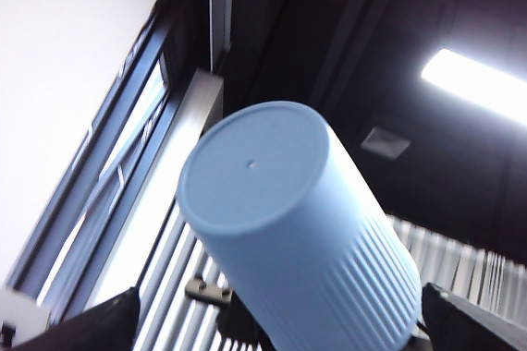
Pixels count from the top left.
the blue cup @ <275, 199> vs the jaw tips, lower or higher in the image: Higher.
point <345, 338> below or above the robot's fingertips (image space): Below.
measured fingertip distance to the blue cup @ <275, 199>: 4.6 cm.
